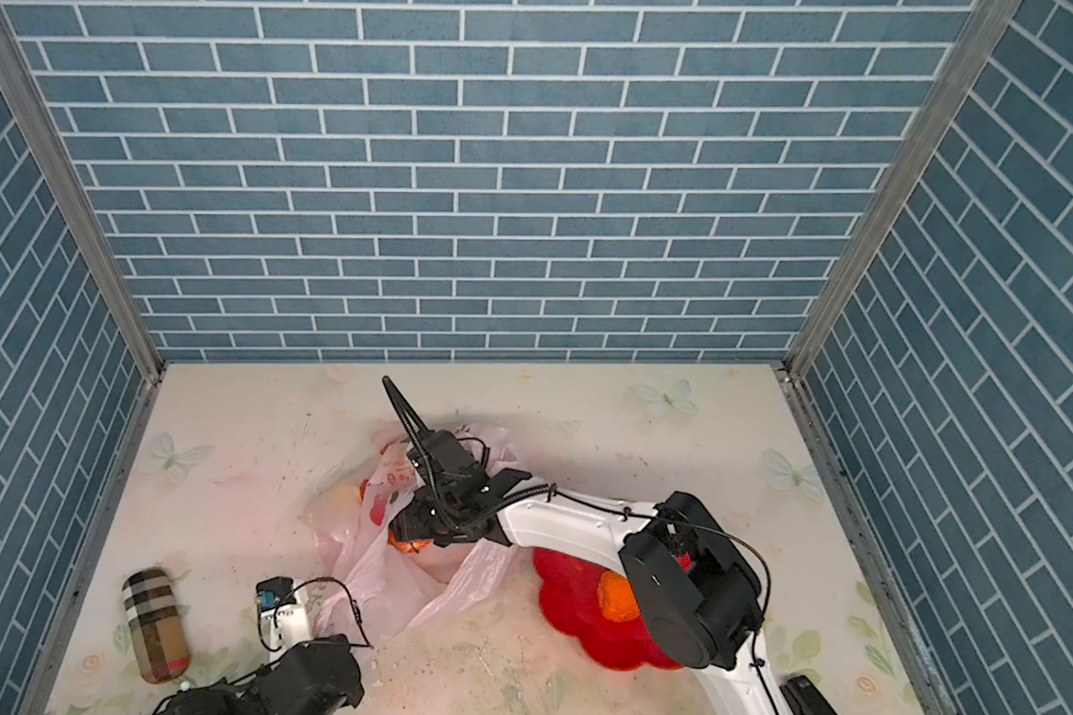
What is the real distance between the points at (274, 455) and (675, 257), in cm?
72.6
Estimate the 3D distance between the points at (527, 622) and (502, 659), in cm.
6.4
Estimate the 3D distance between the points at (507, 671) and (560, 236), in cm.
65.0
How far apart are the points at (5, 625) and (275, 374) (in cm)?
56.4
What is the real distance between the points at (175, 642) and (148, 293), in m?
0.590
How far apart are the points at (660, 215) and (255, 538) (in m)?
0.784
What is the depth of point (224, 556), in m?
0.987
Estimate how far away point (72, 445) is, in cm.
101.3
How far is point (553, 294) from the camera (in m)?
1.148
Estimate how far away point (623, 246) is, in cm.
108.0
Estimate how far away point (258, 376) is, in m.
1.237
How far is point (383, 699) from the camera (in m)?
0.860
